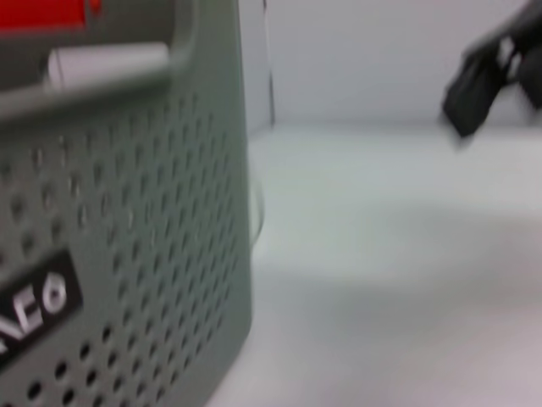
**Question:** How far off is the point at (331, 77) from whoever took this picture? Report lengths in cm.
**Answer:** approx. 75.0 centimeters

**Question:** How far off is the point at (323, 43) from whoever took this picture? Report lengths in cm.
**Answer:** approx. 73.5 centimeters

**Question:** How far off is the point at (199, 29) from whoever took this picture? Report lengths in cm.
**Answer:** approx. 19.9 centimeters

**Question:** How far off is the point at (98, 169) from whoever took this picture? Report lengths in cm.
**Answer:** approx. 16.5 centimeters

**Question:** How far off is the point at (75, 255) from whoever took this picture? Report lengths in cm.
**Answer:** approx. 16.0 centimeters

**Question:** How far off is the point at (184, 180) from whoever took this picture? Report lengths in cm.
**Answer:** approx. 20.9 centimeters

